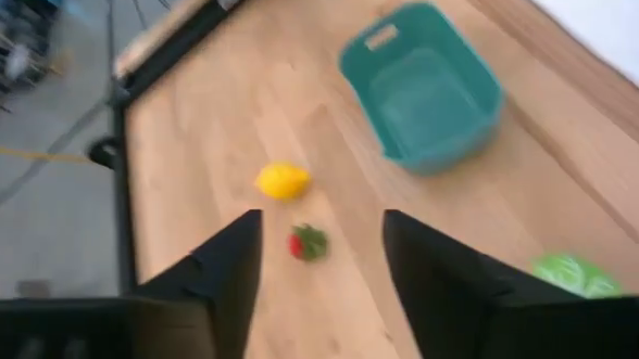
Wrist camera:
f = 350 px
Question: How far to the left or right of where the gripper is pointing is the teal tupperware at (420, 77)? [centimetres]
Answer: 12 centimetres to the right

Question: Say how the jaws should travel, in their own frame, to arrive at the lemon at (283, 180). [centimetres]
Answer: 2 centimetres to the left, 9 centimetres down, 25 centimetres forward

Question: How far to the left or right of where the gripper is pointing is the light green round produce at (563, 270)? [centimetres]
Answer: 16 centimetres to the right

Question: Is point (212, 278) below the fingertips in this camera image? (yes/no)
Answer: yes

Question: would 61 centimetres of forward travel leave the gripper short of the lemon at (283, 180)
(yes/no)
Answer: no

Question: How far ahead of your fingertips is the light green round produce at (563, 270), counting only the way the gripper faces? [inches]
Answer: ~3 inches

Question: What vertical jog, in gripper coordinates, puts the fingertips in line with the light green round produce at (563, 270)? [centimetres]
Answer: 8 centimetres down

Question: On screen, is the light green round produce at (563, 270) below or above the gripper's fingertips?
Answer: below

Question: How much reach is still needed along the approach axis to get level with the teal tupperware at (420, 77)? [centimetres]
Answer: ~28 centimetres

